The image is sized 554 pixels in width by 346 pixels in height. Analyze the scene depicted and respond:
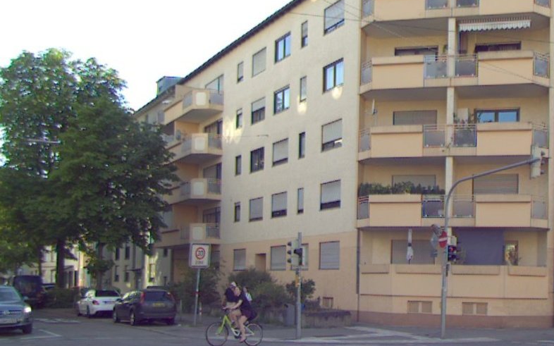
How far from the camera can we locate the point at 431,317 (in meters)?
27.3

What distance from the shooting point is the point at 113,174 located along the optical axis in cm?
4292

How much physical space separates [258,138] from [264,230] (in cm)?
524

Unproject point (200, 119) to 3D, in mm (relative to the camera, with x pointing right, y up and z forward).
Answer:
(-5039, 3396, 49619)

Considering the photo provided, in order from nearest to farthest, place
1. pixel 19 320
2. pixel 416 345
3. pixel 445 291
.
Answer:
pixel 416 345
pixel 19 320
pixel 445 291

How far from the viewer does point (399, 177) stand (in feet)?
101

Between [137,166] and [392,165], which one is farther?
[137,166]

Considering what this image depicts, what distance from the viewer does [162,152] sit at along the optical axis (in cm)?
4431

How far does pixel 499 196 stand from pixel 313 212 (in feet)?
33.8

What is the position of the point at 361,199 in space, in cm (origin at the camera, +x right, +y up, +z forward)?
(355, -107, 2901)

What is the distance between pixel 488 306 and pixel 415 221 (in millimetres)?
4500

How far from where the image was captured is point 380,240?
30.5m

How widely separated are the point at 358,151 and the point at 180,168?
22558 millimetres

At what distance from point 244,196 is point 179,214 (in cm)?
895

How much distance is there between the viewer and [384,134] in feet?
94.8

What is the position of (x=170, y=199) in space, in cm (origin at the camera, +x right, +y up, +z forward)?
(-712, -186, 4925)

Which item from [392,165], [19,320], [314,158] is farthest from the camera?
[314,158]

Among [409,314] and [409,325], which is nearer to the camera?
[409,325]

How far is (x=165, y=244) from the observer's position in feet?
181

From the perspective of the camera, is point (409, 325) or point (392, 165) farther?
point (392, 165)

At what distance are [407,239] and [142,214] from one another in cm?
2239

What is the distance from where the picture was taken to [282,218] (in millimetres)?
37264

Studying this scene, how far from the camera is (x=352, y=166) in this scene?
2992 centimetres
